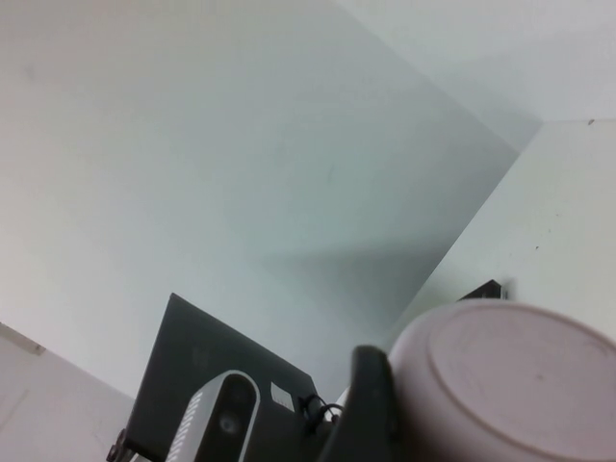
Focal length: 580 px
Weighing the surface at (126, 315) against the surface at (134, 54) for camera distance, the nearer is the surface at (134, 54).
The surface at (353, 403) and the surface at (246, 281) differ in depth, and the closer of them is the surface at (353, 403).
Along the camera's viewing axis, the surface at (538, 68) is 63.8 centimeters out.
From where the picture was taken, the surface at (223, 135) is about 79.8 centimeters away.
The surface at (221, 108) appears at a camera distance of 78.3 centimeters.
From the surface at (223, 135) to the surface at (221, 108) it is 3.7 centimeters.
